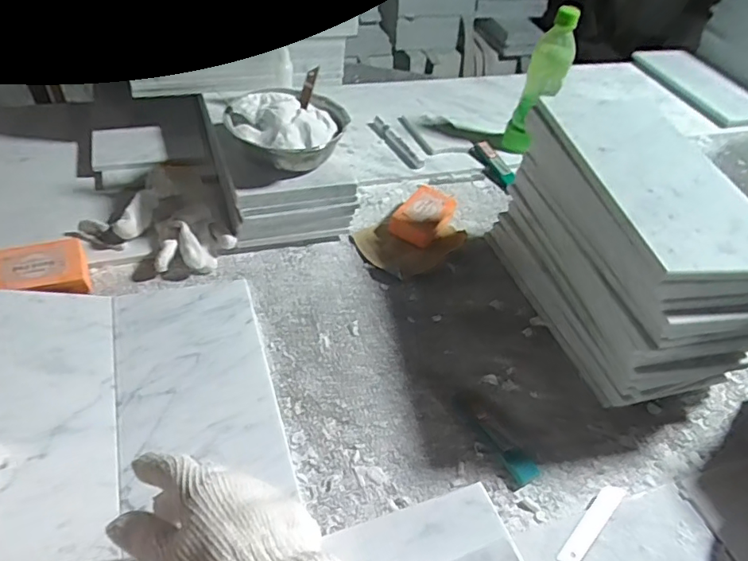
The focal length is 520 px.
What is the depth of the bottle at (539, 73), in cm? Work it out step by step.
Endpoints: (576, 7), (508, 152)
True span ≈ 26.0 cm
Span in the image = √((576 - 508)² + (152 - 7)²) = 160 px
Distance from the camera = focal length · true span / span in the image = 520 · 26.0 / 160 = 84.5 cm
